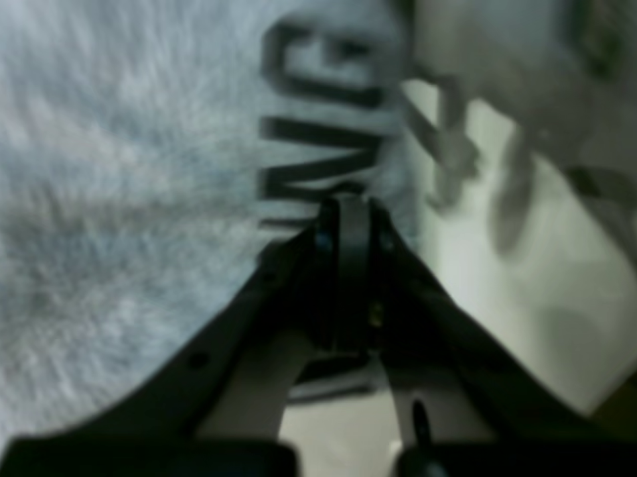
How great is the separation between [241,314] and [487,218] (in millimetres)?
144

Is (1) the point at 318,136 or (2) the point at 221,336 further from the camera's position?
(1) the point at 318,136

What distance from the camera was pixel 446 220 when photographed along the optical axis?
176 millimetres

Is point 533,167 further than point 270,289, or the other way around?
point 533,167

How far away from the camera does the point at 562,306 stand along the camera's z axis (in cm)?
18.5

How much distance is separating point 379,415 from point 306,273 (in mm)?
138

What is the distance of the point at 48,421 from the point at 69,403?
1.6 centimetres

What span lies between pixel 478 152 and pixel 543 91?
4.3 cm

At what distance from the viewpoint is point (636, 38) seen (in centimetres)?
15.8

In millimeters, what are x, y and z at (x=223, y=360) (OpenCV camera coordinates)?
(-16, 21, 65)

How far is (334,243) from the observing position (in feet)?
0.319

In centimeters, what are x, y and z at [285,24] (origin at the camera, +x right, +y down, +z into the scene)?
(-1.4, -9.3, 15.9)

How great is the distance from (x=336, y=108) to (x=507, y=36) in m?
0.087

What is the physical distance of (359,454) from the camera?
197mm

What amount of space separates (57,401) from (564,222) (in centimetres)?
27.6

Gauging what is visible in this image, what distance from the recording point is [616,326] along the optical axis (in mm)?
187

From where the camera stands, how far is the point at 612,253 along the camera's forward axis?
17.9 cm

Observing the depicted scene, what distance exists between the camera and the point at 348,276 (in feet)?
0.317

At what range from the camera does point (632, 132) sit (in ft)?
0.547

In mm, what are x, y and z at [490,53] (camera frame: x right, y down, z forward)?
(80, -86, 161)

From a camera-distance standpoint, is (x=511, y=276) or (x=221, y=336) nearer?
(x=221, y=336)
